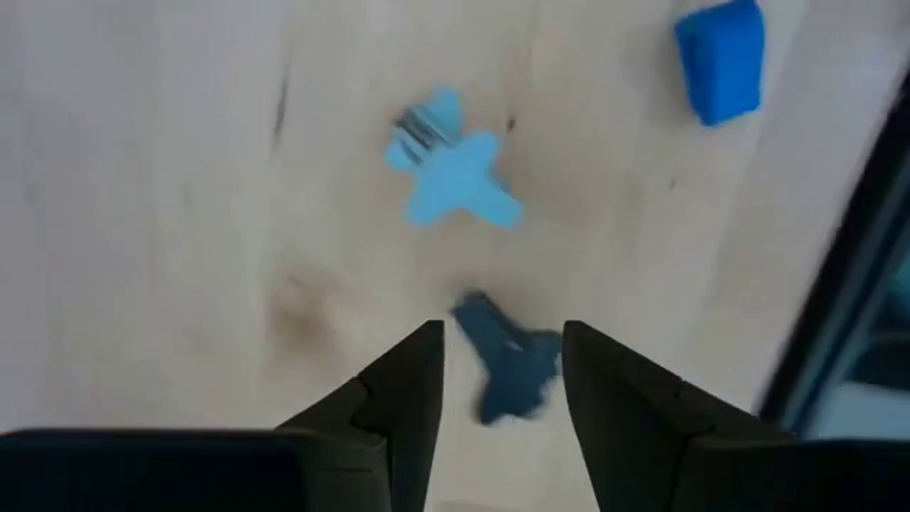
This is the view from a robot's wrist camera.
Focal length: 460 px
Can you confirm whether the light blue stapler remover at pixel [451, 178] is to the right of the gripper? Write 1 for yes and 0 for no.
0
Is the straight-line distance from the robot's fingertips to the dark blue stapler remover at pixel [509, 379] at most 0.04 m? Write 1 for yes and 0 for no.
0
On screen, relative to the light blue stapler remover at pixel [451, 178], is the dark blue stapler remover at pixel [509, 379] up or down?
down
